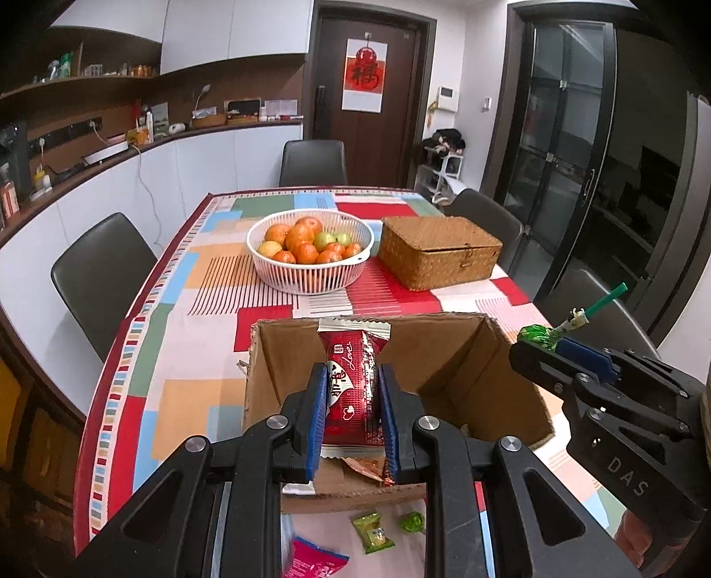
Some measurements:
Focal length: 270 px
1. Compared with the surface at (184, 177), is the surface at (354, 403) farther from the camera? (yes/no)
No
2. How much farther away does the surface at (570, 240) sit than the surface at (226, 246)? Tell me briefly.
0.482 meters, approximately.
3. Between the surface at (208, 476) and the surface at (303, 91), which is at greater depth? Answer in a sentence.
It's the surface at (303, 91).
